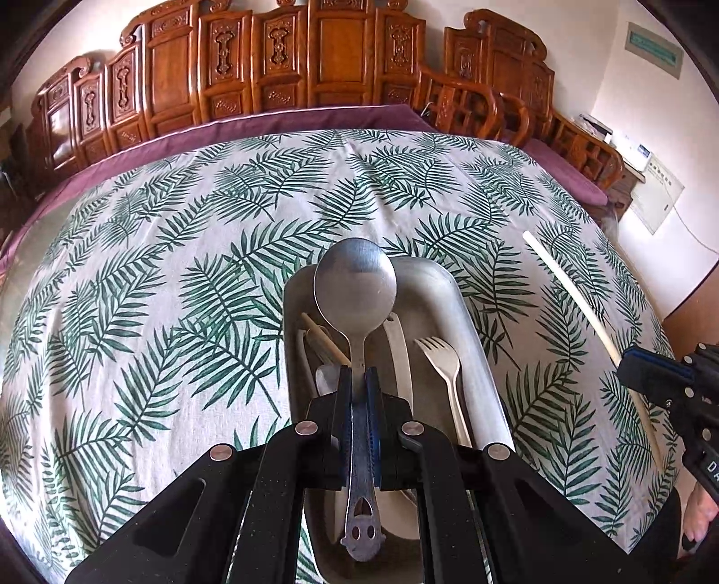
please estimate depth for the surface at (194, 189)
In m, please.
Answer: 0.329
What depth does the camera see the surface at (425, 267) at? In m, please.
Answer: 0.203
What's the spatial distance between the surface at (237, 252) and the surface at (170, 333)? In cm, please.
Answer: 10.8
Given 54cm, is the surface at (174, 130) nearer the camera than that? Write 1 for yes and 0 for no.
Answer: 0
